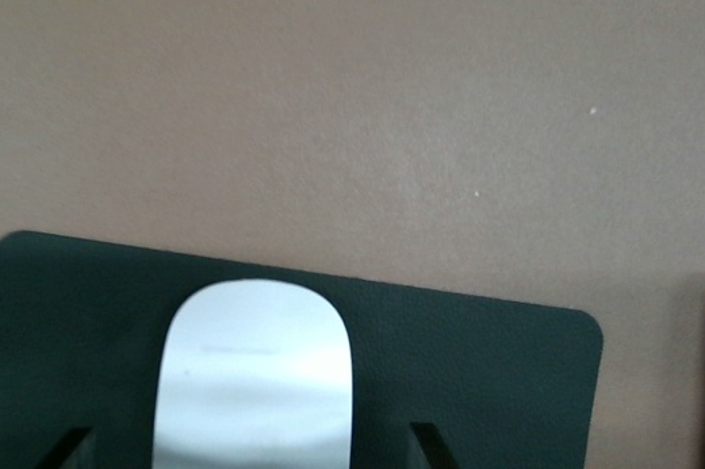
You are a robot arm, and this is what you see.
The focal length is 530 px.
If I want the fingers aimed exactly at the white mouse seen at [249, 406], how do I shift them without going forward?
left by 0.1 centimeters / up by 1.1 centimeters
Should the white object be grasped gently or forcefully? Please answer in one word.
Gently
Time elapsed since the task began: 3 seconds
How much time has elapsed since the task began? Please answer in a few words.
3 seconds
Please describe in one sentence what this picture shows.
A smooth white computer mouse rests on a dark mouse pad with rounded corners, which lies on a plain brownish surface.
